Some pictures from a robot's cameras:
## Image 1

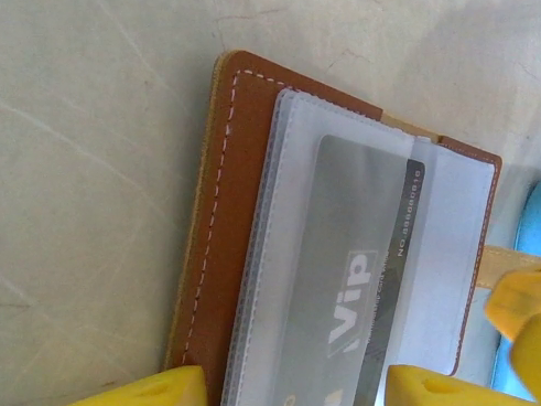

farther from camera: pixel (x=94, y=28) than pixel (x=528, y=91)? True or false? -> False.
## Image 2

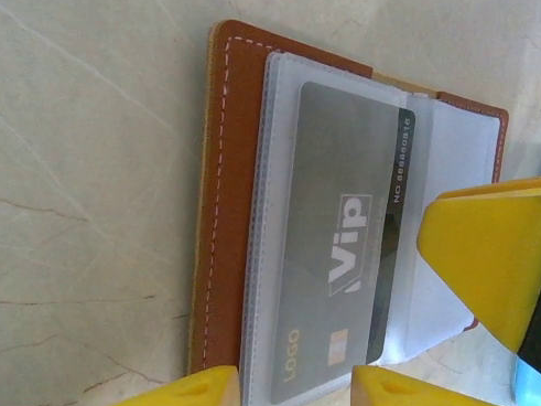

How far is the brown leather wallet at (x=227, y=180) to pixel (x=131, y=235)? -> 2.4 cm.
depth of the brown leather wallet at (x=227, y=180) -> 9.9 cm.
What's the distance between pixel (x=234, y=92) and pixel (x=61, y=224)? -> 4.5 cm.
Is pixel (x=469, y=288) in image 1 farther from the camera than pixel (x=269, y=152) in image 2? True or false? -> True.
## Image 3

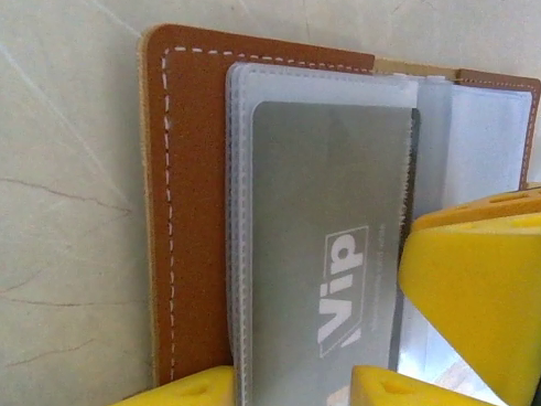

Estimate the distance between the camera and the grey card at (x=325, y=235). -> 10.4 cm.
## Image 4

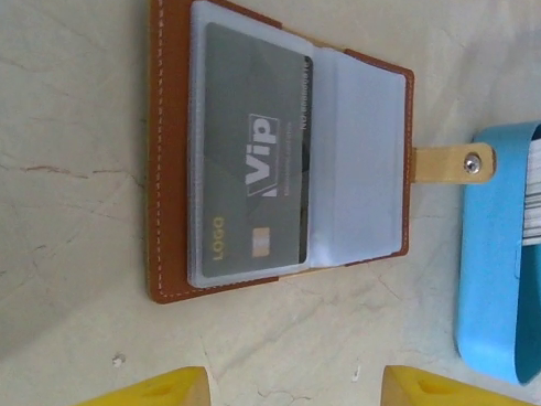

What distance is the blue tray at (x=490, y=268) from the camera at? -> 28.3 cm.
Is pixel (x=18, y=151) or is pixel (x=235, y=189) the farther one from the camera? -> Pixel (x=235, y=189).
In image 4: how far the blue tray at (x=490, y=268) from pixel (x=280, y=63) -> 21.0 cm.
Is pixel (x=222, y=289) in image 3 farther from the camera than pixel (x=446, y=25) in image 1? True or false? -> False.
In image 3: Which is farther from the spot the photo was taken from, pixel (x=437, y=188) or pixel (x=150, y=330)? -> Pixel (x=437, y=188).
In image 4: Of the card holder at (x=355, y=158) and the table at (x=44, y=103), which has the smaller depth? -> The table.
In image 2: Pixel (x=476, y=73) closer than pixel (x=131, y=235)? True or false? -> False.
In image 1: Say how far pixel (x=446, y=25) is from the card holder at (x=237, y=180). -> 11.0 cm.
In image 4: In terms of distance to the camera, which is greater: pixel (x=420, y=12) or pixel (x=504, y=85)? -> Pixel (x=504, y=85).
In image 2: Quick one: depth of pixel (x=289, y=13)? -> 11.6 cm.
